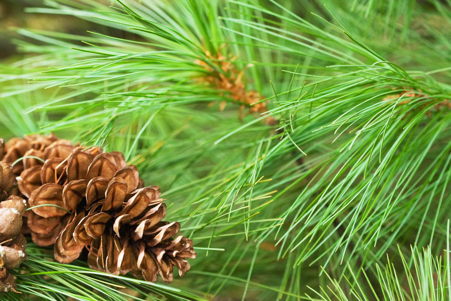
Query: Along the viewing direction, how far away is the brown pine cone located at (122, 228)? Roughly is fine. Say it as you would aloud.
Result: Thirty-four centimetres
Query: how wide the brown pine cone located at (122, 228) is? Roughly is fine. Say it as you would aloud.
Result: Six centimetres
